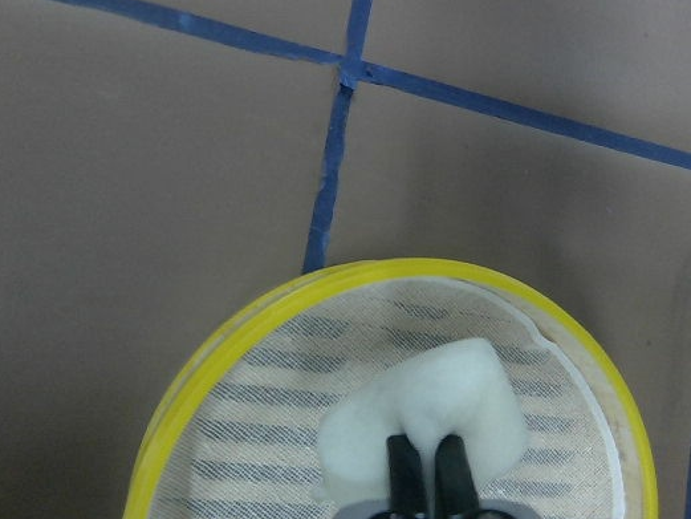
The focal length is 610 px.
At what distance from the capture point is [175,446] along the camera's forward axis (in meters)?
0.23

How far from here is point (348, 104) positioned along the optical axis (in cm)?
29.7

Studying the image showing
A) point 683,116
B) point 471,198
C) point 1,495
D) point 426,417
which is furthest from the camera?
point 683,116

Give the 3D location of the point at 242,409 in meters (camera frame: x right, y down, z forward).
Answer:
(-0.041, 0.059, 0.244)

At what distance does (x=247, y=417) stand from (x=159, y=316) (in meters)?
0.06

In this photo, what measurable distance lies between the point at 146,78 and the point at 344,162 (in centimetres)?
9.5

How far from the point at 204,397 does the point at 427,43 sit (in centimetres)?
20.1

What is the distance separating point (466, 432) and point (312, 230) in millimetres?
144

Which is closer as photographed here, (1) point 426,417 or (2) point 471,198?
(1) point 426,417

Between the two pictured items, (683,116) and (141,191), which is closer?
(141,191)

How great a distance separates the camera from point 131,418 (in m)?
0.26

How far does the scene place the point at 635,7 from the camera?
347mm

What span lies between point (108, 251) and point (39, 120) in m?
0.06

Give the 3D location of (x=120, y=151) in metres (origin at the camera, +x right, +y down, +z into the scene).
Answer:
(-0.096, -0.046, 0.269)

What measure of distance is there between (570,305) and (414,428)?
0.19 metres

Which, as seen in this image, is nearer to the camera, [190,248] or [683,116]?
[190,248]

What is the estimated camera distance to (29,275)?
0.846 feet

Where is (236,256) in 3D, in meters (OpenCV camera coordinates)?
(-0.049, -0.001, 0.279)

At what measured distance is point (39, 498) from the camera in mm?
254

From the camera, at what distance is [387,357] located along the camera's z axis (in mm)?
255

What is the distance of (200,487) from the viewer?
0.24 metres

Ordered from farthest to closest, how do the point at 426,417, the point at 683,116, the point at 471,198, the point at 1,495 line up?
the point at 683,116, the point at 471,198, the point at 1,495, the point at 426,417

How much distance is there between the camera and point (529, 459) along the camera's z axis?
0.863ft
